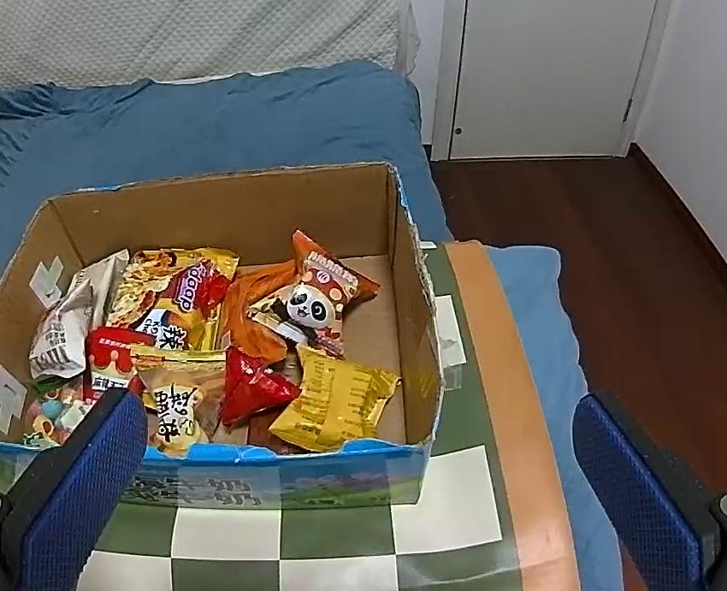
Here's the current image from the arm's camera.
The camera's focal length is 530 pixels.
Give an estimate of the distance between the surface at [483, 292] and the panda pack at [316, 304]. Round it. 15 cm
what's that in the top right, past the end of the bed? It's a white door.
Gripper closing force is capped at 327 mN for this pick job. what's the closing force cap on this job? The closing force is capped at 327 mN.
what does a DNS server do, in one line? It translates domain names into IP addresses.
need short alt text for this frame Gripper over a carton of assorted snacks
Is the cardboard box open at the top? Yes, the top of the box is open.
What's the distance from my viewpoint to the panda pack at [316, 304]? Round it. 39 cm
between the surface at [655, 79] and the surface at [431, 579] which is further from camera The surface at [655, 79]
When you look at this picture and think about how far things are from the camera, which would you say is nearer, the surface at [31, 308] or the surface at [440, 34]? The surface at [31, 308]
